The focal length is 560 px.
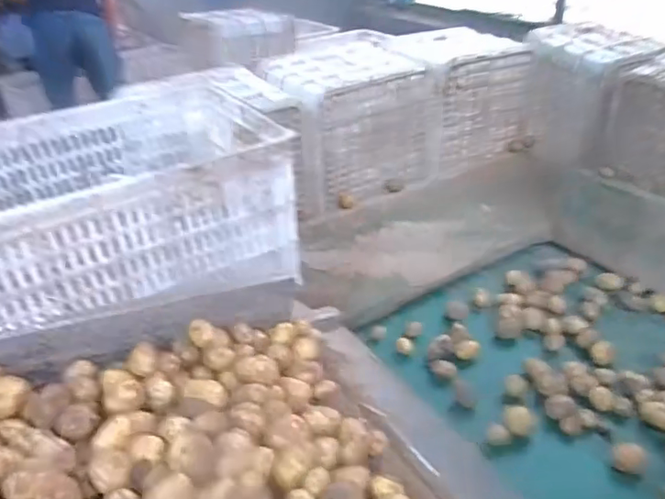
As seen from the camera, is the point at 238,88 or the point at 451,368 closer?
the point at 451,368

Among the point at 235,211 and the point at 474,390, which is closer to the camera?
the point at 235,211

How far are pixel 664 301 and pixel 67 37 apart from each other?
244.9cm

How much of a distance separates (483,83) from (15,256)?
118.1 centimetres

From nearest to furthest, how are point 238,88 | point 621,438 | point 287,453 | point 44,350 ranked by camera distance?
point 287,453 < point 44,350 < point 621,438 < point 238,88

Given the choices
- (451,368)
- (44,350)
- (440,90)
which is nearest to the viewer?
(44,350)

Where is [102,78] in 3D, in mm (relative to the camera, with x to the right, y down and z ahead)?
(-1078, -801, 2620)

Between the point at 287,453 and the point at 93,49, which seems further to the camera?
the point at 93,49

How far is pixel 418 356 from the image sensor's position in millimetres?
1084

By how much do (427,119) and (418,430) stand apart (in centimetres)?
77.4

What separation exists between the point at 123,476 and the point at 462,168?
1.129m

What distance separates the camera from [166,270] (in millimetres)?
813

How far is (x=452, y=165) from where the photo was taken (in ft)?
4.809

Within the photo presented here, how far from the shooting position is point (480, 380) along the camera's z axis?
40.97 inches

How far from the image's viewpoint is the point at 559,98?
1485mm

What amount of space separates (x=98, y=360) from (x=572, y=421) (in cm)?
77.1

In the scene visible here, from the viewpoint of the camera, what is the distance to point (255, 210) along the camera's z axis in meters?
0.850

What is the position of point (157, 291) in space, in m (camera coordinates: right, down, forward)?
(-0.255, 0.061, 0.813)

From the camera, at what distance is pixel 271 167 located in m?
0.827

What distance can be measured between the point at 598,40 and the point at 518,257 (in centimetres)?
62.5

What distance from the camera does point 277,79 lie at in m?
1.350

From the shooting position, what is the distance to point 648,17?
6.370ft

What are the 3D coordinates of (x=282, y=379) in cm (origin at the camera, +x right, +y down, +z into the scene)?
(-7.0, 18.5, 79.5)
